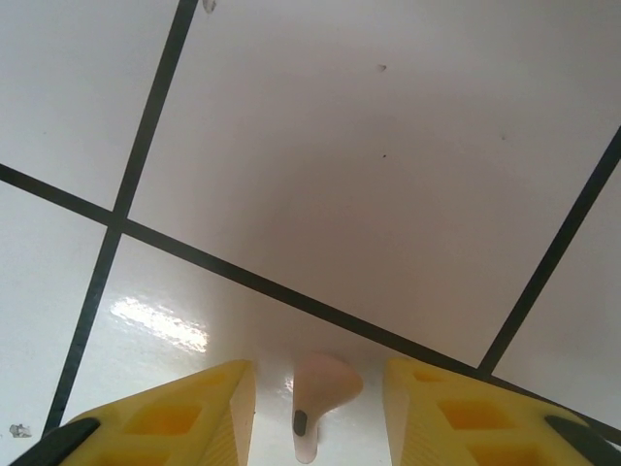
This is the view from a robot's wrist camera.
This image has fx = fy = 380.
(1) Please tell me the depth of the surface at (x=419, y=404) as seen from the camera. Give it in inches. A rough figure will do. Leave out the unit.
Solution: 3
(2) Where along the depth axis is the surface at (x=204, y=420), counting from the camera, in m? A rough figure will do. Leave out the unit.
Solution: 0.06
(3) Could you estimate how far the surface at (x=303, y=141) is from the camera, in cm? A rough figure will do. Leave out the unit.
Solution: 9
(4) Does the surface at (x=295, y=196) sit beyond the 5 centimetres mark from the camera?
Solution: Yes.
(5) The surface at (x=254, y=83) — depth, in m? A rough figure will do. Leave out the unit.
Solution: 0.09
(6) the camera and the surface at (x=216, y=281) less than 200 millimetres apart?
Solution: Yes.
